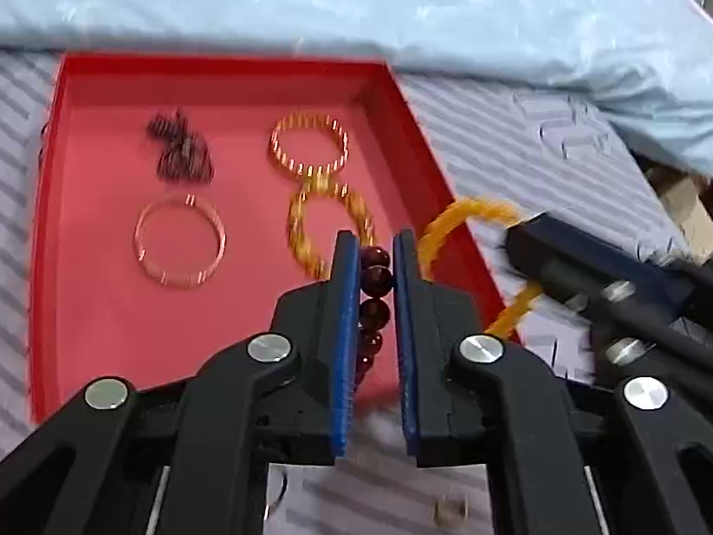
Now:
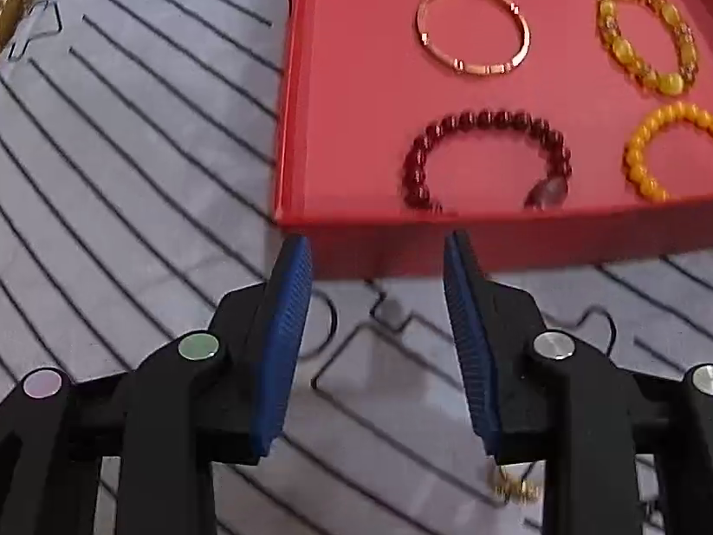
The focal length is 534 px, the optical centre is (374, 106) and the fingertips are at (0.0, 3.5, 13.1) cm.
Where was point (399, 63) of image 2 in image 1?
[121, 272]
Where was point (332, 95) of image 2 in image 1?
[70, 305]
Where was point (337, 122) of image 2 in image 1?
[74, 328]
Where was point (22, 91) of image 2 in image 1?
out of view
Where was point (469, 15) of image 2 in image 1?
[176, 228]
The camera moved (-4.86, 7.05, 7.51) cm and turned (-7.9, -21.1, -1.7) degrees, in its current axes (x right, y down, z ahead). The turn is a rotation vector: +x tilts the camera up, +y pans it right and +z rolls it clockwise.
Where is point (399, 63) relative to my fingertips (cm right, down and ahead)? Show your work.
Match in image 1: (121, 272)
Lens distortion: too large to triangulate
Estimated depth ≈ 23.2 cm
Right of the camera = (x − centre x) × depth ÷ focal length = (399 − 374) × 23.2 ÷ 534 = 1.1 cm
Down from the camera = (y − centre y) × depth ÷ focal length = (63 − 106) × 23.2 ÷ 534 = -1.9 cm
From the fingertips = (right, down, depth) − fingertips = (1.1, -1.9, 23.2) − (0.0, 3.5, 13.1) = (1.1, -5.4, 10.1) cm
Between the fingers? no
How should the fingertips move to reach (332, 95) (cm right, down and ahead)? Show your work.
Match in image 1: (70, 305)
Lens distortion: too large to triangulate
Estimated depth ≈ 21.9 cm
Right of the camera = (x − centre x) × depth ÷ focal length = (332 − 374) × 21.9 ÷ 534 = -1.7 cm
Down from the camera = (y − centre y) × depth ÷ focal length = (95 − 106) × 21.9 ÷ 534 = -0.5 cm
From the fingertips = (right, down, depth) − fingertips = (-1.7, -0.5, 21.9) − (0.0, 3.5, 13.1) = (-1.7, -4.0, 8.8) cm
Between the fingers? no
